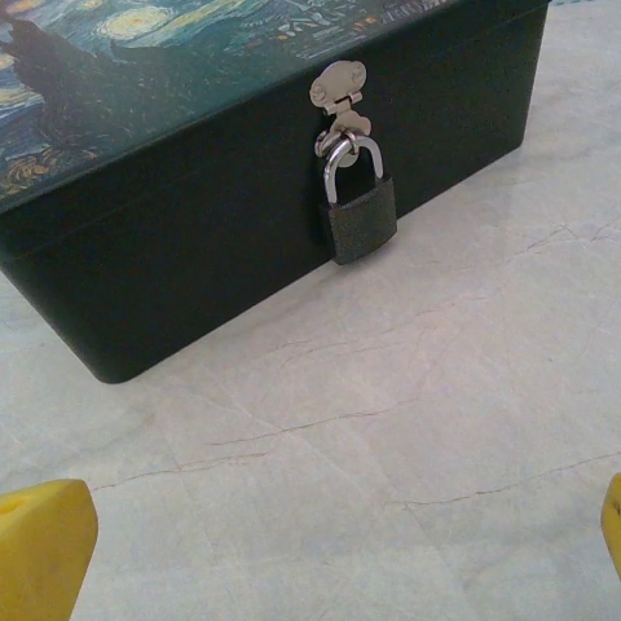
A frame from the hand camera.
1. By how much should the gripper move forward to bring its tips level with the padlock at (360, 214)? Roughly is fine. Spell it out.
thirteen centimetres
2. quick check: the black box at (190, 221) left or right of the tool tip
left
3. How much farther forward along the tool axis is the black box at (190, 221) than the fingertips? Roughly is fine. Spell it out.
ten centimetres
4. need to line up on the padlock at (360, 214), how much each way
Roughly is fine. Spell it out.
one centimetre right, two centimetres up
